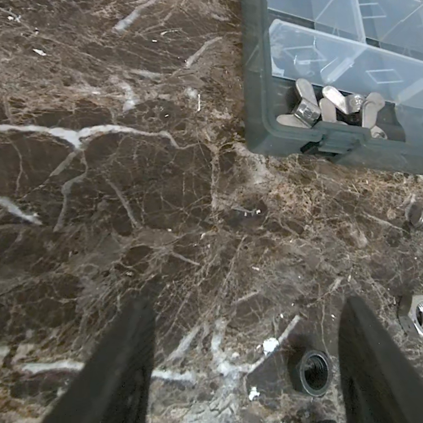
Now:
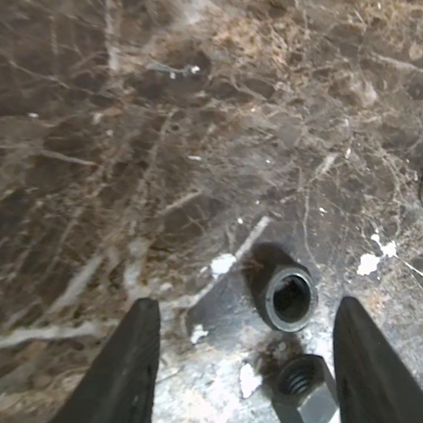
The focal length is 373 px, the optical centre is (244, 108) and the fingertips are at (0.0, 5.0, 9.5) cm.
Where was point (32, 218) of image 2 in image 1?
[163, 295]
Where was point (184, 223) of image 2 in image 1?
[248, 312]
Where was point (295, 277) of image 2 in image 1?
[317, 357]
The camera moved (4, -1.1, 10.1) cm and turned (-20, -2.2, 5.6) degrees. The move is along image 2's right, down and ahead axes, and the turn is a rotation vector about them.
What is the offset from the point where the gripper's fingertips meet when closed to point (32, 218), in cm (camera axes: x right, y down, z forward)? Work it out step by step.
In image 1: (163, 295)
Lens distortion: small
With the camera's turn undone = (163, 295) rotated by (20, 2.2, -5.6) degrees = (196, 156)
Parallax in x = 196 - 32 = 164 px
Pixels from centre = 196 - 244 = -48 px
Depth = (focal length * move right - pixels from centre * move ahead) / parallax = (373 * 4 - (-48) * 10.1) / 164 = (1492 - (-484.8)) / 164 = 1976.8 / 164 = 12.1 cm
Right of the camera: about -6.9 cm
Down from the camera: about 3.4 cm
Offset = (right, down, depth) - fingertips = (-6.9, 3.4, 12.1) - (0.0, 5.0, 9.5) = (-6.9, -1.6, 2.6) cm
If I closed now, would that point be between the fingertips? no
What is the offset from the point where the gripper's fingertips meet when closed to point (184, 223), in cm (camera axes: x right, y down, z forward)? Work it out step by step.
In image 1: (248, 312)
Lens distortion: small
With the camera's turn undone = (248, 312) rotated by (20, 2.2, -5.6) degrees = (273, 163)
Parallax in x = 273 - 184 = 89 px
Pixels from centre = 273 - 244 = 29 px
Depth = (focal length * move right - pixels from centre * move ahead) / parallax = (373 * 4 - 29 * 10.1) / 89 = (1492 - 292.9) / 89 = 1199.1 / 89 = 13.5 cm
Right of the camera: about -2.2 cm
Down from the camera: about 3.9 cm
Offset = (right, down, depth) - fingertips = (-2.2, 3.9, 13.5) - (0.0, 5.0, 9.5) = (-2.2, -1.1, 4.0) cm
If I closed now, would that point be between the fingertips? no
